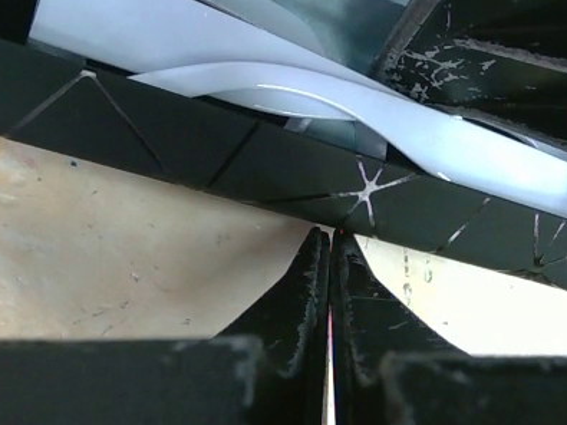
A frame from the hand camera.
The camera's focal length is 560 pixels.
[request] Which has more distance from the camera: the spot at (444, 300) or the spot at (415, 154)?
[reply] spot at (444, 300)
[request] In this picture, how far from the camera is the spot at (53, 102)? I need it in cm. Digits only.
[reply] 10.5
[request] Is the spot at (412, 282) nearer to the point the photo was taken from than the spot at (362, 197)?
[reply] no
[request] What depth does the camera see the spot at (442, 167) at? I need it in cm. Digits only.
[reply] 12.7
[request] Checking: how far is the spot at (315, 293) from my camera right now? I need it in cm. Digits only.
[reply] 10.1
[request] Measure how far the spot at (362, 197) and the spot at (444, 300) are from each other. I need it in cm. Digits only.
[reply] 6.0
